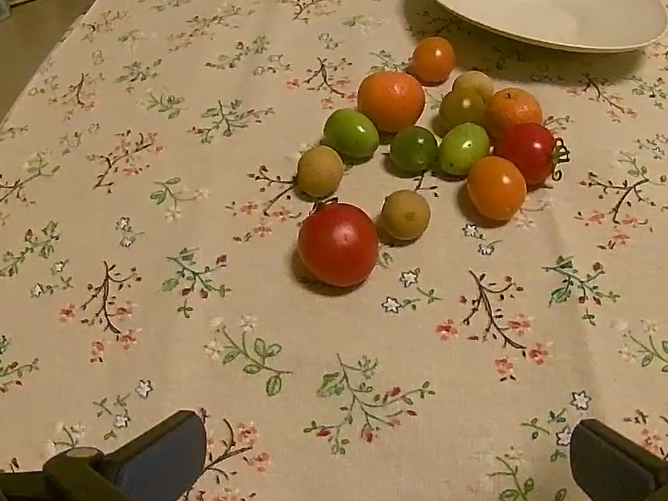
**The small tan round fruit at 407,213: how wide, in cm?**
roughly 2.4cm

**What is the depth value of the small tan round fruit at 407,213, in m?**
roughly 0.284m

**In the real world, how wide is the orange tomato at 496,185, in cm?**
roughly 3.4cm

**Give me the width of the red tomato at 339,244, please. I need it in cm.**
roughly 4.0cm

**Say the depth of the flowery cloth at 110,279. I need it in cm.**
roughly 28.2cm

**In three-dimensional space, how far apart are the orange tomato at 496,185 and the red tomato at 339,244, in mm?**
roughly 92mm

